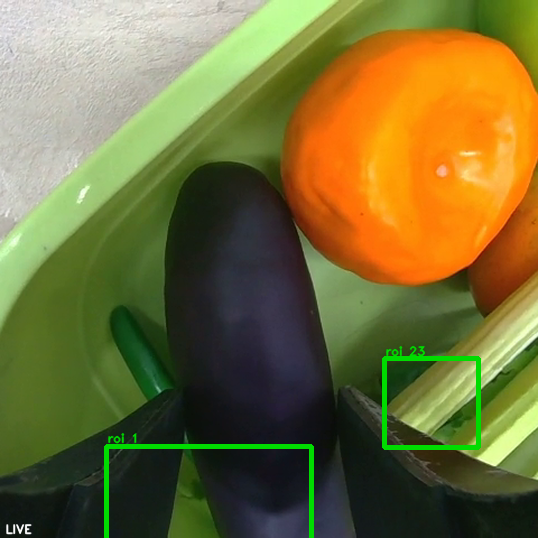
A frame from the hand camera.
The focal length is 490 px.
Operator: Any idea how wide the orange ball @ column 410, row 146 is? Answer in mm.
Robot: It measures about 65 mm.
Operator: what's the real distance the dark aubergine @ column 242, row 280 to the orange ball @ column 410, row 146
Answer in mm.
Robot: Just about 55 mm.
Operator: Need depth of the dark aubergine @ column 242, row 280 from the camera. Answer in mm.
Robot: I'd estimate 122 mm.
